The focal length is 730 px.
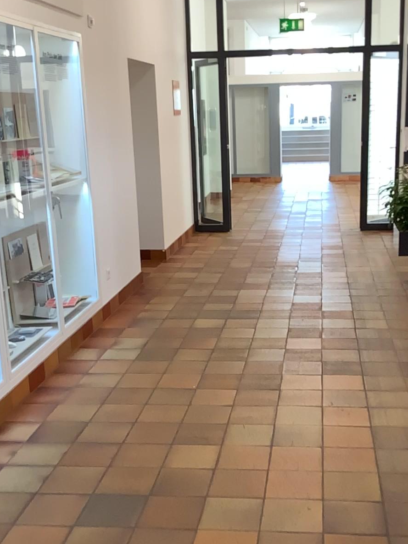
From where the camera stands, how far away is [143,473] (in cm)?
336

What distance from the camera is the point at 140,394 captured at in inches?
170

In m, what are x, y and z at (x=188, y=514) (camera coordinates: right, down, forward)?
(-0.06, 1.01, 3.00)

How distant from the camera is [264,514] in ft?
9.72

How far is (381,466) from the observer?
3305mm

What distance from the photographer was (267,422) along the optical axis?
3.86m

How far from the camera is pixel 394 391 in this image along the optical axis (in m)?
4.14

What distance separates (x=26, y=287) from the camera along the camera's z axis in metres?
4.50

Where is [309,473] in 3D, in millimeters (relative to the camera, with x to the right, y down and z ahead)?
(480, 924, 3284)

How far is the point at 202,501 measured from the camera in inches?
122

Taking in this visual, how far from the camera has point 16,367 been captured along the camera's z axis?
4269mm
